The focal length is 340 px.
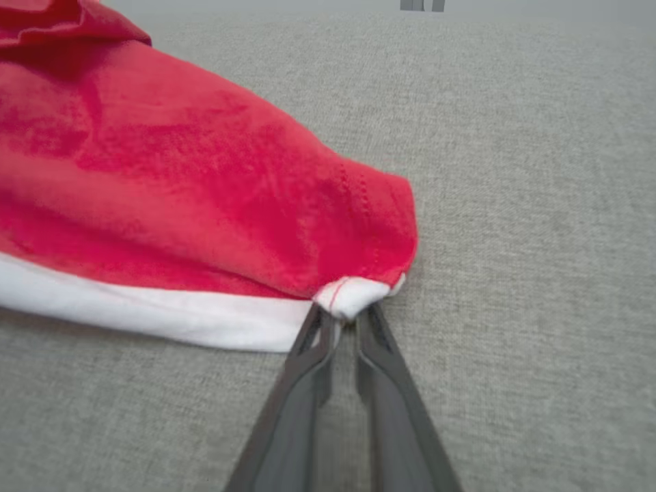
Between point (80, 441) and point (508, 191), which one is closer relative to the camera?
point (80, 441)

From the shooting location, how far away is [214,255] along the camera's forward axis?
10.3 cm

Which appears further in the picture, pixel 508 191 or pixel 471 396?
pixel 508 191

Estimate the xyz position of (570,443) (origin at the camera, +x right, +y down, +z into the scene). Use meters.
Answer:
(0.055, 0.045, 0.070)

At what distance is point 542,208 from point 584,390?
61mm

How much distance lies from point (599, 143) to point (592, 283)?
7.2 centimetres

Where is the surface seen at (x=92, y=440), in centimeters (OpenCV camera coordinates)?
(-6.0, 4.9, 8.2)

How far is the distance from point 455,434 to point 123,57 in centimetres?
17.1

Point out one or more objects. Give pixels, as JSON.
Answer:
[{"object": "garment", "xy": [175, 192]}]

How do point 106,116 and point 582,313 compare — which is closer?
point 582,313

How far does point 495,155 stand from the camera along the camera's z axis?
0.132 metres

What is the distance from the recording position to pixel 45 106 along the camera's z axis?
130 millimetres

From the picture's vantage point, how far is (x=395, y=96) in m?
0.165

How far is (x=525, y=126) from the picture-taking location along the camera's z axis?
142 mm

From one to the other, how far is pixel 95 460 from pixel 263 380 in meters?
0.044

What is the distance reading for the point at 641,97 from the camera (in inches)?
5.82

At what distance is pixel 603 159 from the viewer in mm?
125

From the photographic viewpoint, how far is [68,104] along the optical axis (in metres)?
0.132
